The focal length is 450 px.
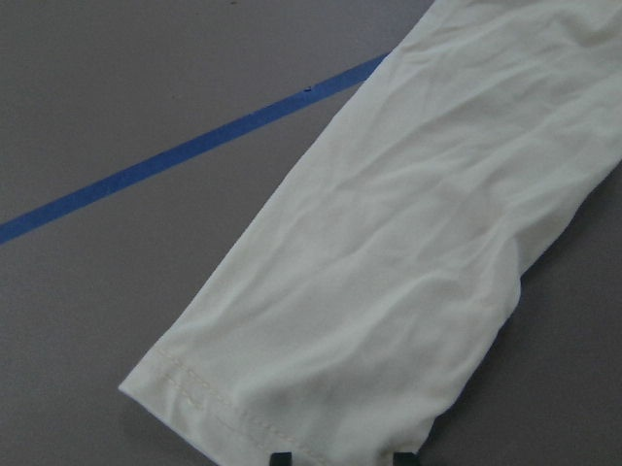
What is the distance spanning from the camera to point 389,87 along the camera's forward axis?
0.22 meters

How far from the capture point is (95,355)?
17.9cm

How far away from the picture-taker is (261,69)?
0.23m

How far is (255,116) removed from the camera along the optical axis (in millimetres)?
221

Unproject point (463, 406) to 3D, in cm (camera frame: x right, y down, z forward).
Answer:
(5.5, 6.1, 16.2)

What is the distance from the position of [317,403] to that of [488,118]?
146mm

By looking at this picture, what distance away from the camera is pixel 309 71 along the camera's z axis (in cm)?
23.0

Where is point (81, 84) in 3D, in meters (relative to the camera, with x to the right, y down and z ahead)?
(-0.120, -0.079, 0.236)

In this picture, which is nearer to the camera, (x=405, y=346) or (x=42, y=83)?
(x=405, y=346)

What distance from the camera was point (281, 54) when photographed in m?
0.23

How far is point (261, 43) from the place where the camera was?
0.24 m

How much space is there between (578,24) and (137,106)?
226 millimetres

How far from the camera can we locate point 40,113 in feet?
0.76

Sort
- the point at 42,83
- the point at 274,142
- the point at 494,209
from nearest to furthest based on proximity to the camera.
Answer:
the point at 494,209
the point at 274,142
the point at 42,83

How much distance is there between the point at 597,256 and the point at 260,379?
14.2cm

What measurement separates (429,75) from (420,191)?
6.4 cm

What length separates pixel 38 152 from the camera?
0.22 meters

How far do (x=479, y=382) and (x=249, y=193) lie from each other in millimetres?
122

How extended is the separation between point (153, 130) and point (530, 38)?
0.19 m

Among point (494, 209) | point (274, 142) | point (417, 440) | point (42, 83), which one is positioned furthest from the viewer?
point (42, 83)

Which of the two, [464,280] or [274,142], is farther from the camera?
[274,142]

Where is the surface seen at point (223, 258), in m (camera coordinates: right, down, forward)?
(-0.038, 0.010, 0.193)

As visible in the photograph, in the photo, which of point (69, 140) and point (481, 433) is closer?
point (481, 433)
